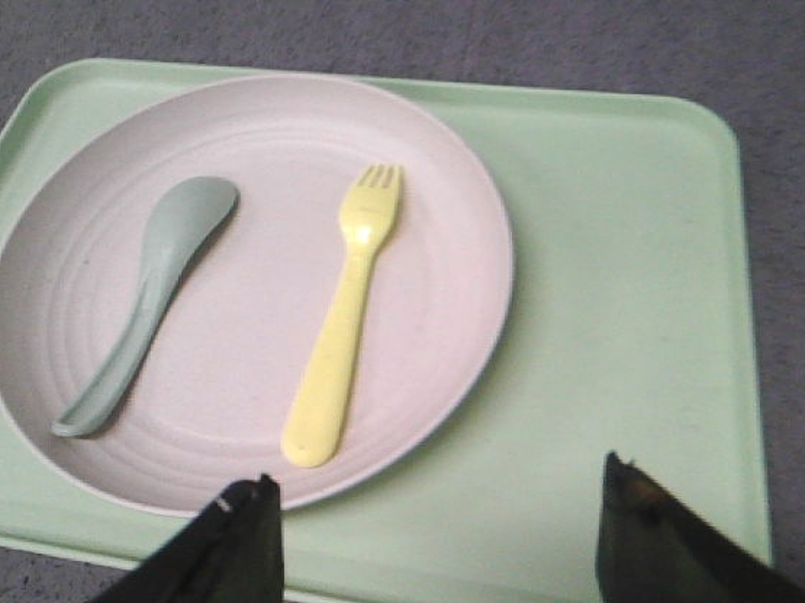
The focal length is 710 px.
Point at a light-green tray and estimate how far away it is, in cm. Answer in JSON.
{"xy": [624, 355], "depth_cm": 30.2}
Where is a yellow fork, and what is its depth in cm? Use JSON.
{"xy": [315, 421], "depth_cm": 29.0}
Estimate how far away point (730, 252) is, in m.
0.32
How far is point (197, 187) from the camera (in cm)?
34.2
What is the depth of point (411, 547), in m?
0.27
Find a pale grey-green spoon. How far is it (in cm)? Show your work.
Location: (196, 209)
Opposite edges: (60, 435), (212, 177)
Span in pixels = √((212 − 60)² + (435 − 177)²) = 299 px
Real span ≈ 13.8 cm
Distance from the camera = focal length × real span / span in pixels = 710 × 13.8 / 299 = 32.8 cm
